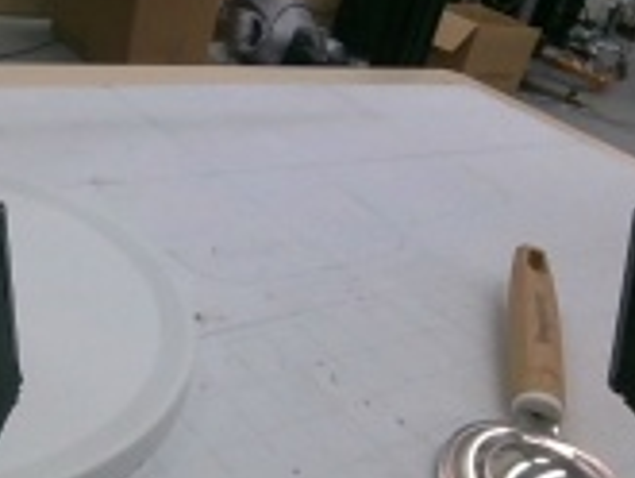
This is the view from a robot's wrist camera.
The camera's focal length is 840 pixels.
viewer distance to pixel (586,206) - 0.595 m.
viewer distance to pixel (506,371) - 0.369 m.
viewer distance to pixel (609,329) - 0.436 m.
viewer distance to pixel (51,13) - 2.653 m.
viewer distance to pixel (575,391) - 0.372 m.
